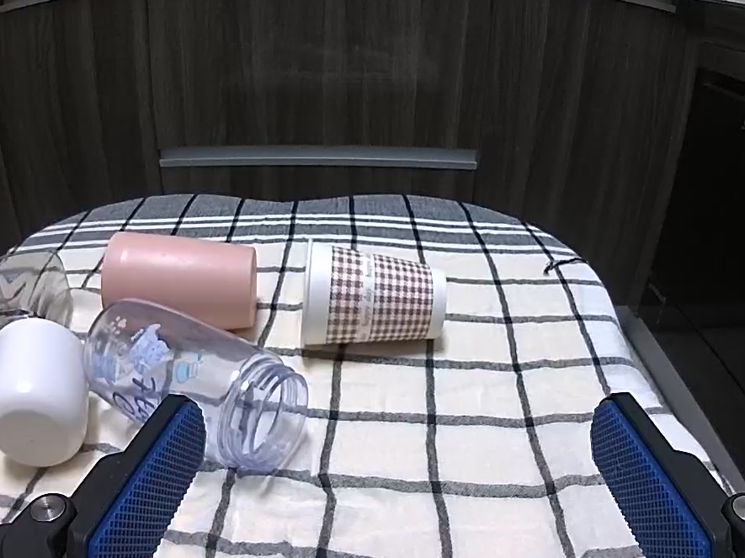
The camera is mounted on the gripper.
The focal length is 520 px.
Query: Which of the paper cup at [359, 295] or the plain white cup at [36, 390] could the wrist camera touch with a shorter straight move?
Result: The plain white cup
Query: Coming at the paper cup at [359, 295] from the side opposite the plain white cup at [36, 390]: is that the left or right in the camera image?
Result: Right
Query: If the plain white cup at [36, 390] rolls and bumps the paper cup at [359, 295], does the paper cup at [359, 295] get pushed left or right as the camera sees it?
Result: Right
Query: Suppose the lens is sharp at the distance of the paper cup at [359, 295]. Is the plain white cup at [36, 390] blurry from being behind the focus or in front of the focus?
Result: In front of the focus
